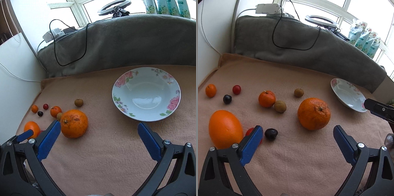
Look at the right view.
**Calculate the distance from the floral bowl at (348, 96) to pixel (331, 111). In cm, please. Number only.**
13.9

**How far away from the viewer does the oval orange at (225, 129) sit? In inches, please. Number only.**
3.8

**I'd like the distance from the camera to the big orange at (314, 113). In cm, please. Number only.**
17.1

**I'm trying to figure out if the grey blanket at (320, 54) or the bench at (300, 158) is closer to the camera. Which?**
bench

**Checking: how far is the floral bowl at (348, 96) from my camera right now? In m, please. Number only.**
0.332

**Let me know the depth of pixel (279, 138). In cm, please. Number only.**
16.3

